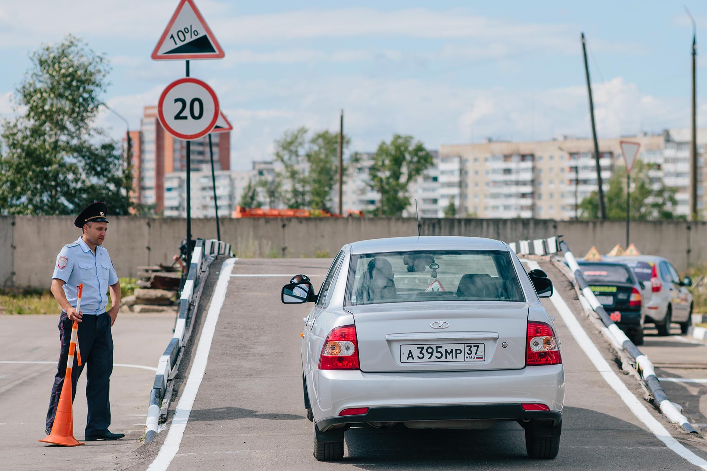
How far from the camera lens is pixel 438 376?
18.2ft

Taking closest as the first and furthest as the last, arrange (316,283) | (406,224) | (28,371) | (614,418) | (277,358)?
(614,418) → (277,358) → (28,371) → (316,283) → (406,224)

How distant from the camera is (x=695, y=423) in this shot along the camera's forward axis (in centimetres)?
846

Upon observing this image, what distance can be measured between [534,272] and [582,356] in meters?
3.09

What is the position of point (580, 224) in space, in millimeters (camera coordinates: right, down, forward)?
(8978, -445, 34438)

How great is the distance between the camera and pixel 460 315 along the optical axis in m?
5.66

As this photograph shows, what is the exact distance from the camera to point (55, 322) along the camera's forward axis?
19844 millimetres

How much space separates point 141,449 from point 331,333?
198cm

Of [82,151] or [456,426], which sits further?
[82,151]

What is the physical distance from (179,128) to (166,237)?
66.8 ft

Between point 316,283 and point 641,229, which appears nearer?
point 316,283

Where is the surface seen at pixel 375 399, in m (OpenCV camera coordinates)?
(0.14, 1.05, 5.53)

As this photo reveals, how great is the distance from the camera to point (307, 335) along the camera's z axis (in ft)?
22.3

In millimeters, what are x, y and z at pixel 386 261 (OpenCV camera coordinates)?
(240, 184, 6262)

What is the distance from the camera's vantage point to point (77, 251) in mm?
7473

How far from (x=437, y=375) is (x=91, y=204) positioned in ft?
12.2

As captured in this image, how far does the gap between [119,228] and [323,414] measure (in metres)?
25.5

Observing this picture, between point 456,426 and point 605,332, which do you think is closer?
point 456,426

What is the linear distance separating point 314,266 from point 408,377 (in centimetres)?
1104

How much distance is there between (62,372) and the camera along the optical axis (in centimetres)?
726

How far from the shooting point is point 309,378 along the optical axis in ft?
20.6

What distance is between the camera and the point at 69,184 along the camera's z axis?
34.6 meters

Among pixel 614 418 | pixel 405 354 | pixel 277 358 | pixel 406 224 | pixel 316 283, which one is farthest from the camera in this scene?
pixel 406 224
